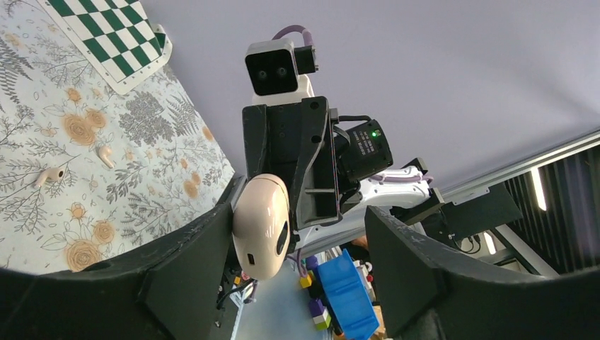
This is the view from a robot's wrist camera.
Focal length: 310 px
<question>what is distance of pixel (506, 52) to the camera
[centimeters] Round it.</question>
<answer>73cm</answer>
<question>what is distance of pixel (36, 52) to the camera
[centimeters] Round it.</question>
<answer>38cm</answer>
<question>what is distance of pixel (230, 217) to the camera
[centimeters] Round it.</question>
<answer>14cm</answer>
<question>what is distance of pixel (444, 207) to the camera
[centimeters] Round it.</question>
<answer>101cm</answer>
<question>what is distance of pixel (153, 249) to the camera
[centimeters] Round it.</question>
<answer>9cm</answer>
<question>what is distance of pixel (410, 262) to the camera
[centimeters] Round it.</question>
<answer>9cm</answer>
